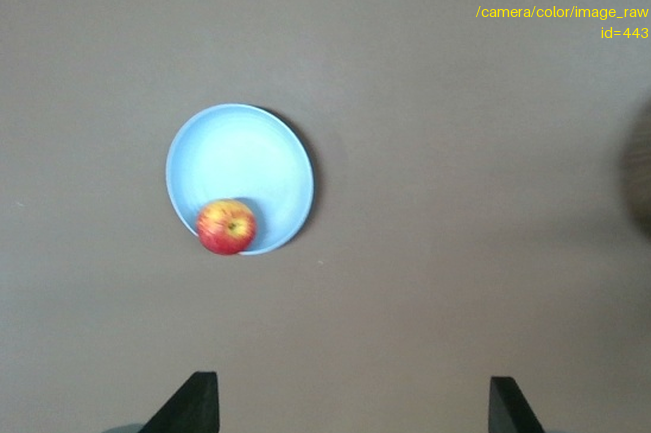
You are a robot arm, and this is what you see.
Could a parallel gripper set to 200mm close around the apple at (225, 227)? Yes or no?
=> Yes
